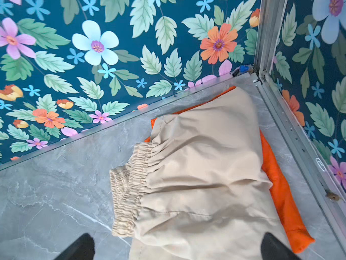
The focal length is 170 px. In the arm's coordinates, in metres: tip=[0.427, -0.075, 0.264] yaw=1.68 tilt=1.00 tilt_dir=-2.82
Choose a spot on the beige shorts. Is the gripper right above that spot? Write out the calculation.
Beige shorts: at (205, 182)
Spot straight below the gripper: (213, 242)
Gap right in the image ≈ -0.006 m
Gap up in the image ≈ 0.089 m
Image right, in the arm's axes = (cos(yaw), sin(yaw)) = (cos(1.68), sin(1.68)) = (-0.109, 0.994)
Image up, in the arm's axes = (-sin(yaw), cos(yaw)) = (-0.994, -0.109)
Move = gap right · image right + gap up · image up = -0.006 · (-0.109, 0.994) + 0.089 · (-0.994, -0.109) = (-0.088, -0.016) m
New position = tip + move = (0.427, -0.075) + (-0.088, -0.016) = (0.339, -0.091) m
Distance to move = √((-0.088)² + (-0.016)²) = 0.089 m
Lined up (within 0.02 m)? 0.089 ≥ 0.02, so no
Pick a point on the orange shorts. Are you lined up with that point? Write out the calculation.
Orange shorts: at (280, 192)
Spot straight below the gripper: (213, 242)
Gap right in the image ≈ 0.113 m
Gap up in the image ≈ 0.066 m
Image right, in the arm's axes = (cos(yaw), sin(yaw)) = (cos(1.68), sin(1.68)) = (-0.109, 0.994)
Image up, in the arm's axes = (-sin(yaw), cos(yaw)) = (-0.994, -0.109)
Move = gap right · image right + gap up · image up = 0.113 · (-0.109, 0.994) + 0.066 · (-0.994, -0.109) = (-0.078, 0.105) m
New position = tip + move = (0.427, -0.075) + (-0.078, 0.105) = (0.349, 0.030) m
Distance to move = √((-0.078)² + 0.105²) = 0.131 m
Lined up (within 0.02 m)? 0.131 ≥ 0.02, so no
